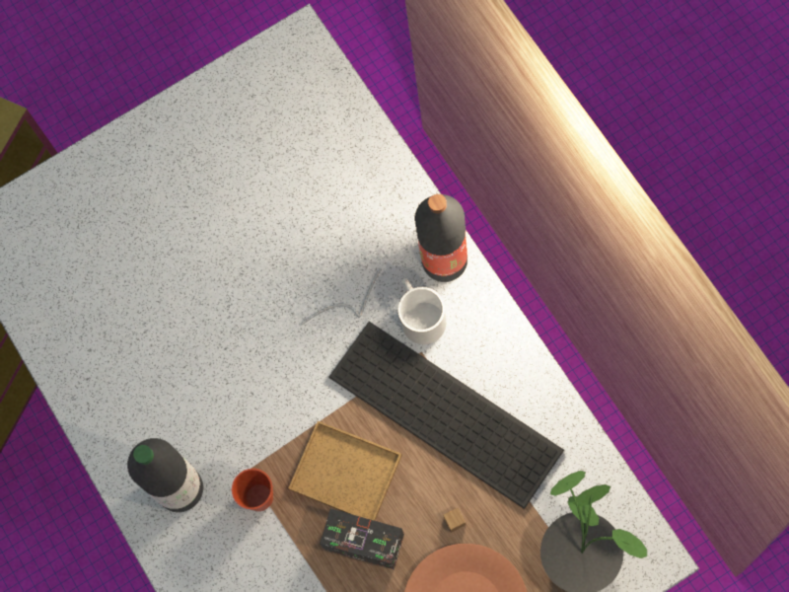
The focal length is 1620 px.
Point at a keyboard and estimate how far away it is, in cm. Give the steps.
Pixel: (447, 414)
Endpoints: (349, 349), (543, 479)
Size in pixels = √((543 - 349)² + (479 - 349)²) = 234 px
Actual size ≈ 43.0 cm
Depth = focal length × actual size / size in pixels = 1620 × 43.0 / 234 = 297.7 cm
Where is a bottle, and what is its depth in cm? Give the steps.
Pixel: (442, 237)
Endpoints: (418, 240), (465, 235)
Size in pixels = √((465 - 418)² + (240 - 235)²) = 47 px
Actual size ≈ 8.5 cm
Depth = focal length × actual size / size in pixels = 1620 × 8.5 / 47 = 293.0 cm
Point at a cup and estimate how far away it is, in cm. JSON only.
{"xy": [252, 489], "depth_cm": 295.5}
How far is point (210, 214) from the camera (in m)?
3.13
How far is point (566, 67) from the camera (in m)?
4.18
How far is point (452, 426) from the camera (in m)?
2.95
